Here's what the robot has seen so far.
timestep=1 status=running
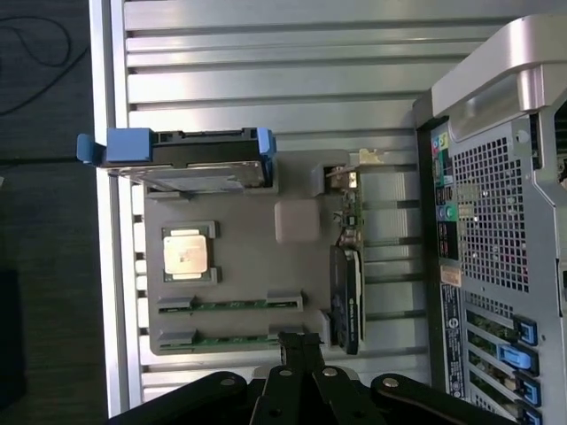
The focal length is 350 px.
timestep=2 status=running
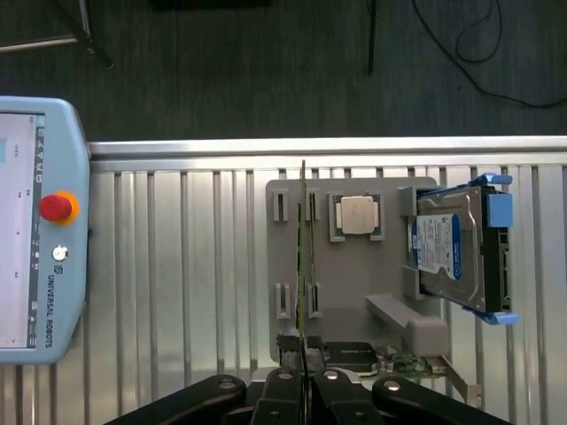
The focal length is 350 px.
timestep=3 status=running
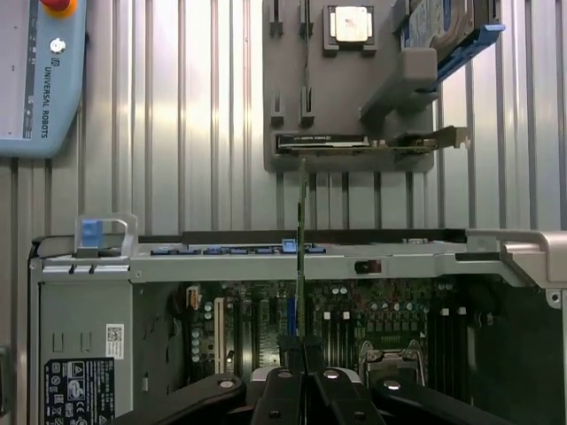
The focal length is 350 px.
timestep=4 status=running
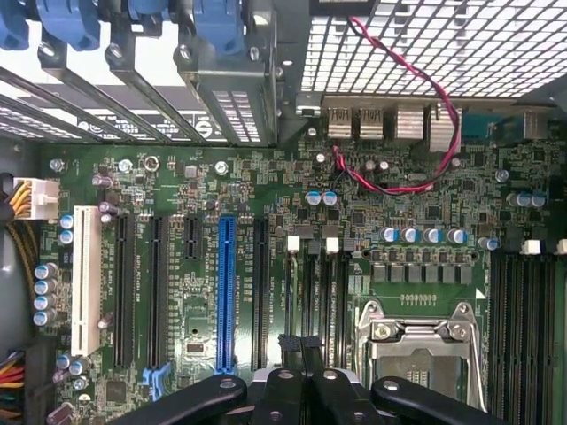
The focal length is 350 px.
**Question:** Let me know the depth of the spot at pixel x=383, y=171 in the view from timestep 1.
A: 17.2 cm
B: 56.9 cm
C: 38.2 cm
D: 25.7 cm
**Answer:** C

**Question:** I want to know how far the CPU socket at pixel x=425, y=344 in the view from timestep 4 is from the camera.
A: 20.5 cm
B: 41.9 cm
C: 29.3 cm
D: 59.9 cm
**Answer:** A

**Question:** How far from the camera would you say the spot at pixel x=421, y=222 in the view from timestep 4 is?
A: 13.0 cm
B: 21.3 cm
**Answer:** B

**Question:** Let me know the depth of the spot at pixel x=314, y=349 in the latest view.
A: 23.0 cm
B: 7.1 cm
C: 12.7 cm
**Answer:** C

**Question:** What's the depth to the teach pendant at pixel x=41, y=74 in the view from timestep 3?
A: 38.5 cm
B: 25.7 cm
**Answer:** A

